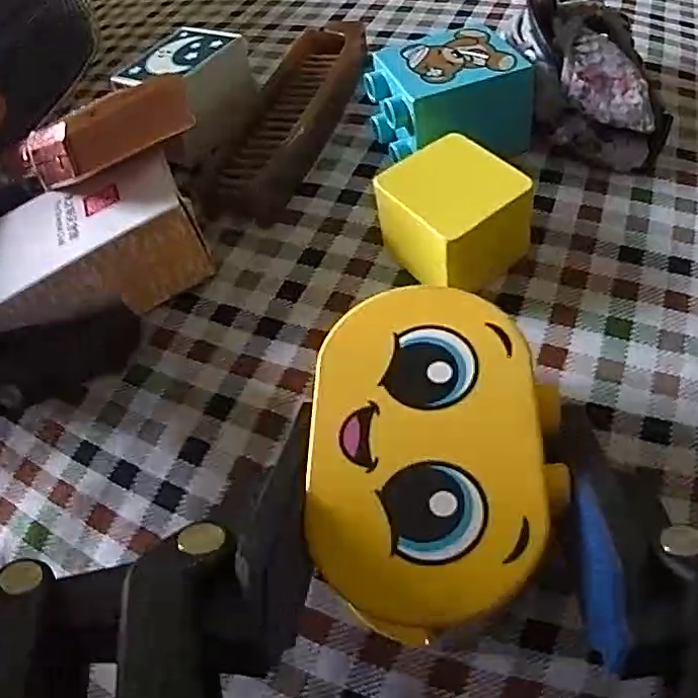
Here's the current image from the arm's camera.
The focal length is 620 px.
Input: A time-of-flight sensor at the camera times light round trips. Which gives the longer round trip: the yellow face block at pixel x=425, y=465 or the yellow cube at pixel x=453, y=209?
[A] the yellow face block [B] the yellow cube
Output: [B]
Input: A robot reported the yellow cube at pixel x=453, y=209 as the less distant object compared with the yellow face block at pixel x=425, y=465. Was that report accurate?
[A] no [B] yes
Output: [A]
